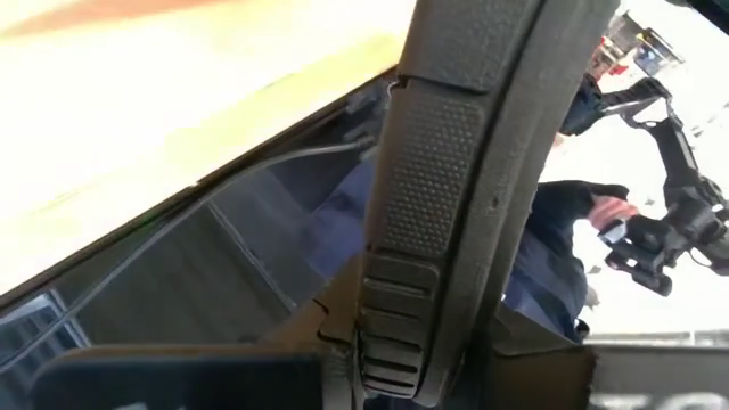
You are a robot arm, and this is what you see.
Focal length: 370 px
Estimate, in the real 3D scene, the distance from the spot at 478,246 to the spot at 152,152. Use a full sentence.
The distance separating the spot at 478,246 and the spot at 152,152 is roughly 16.9cm.
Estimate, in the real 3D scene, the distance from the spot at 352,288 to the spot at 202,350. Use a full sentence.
The distance separating the spot at 352,288 and the spot at 202,350 is roughly 4.7cm.
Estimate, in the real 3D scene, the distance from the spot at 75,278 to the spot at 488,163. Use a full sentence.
The distance separating the spot at 75,278 and the spot at 488,163 is roughly 25.5cm.
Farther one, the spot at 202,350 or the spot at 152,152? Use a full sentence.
Looking at the spot at 202,350 and the spot at 152,152, the one further back is the spot at 152,152.
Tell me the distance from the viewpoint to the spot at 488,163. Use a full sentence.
The spot at 488,163 sits 5.7cm from the camera.
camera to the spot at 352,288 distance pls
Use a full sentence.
The spot at 352,288 appears at a camera distance of 7.9cm.
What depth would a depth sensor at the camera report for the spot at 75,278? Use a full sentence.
The camera sees the spot at 75,278 at a depth of 21.7cm.
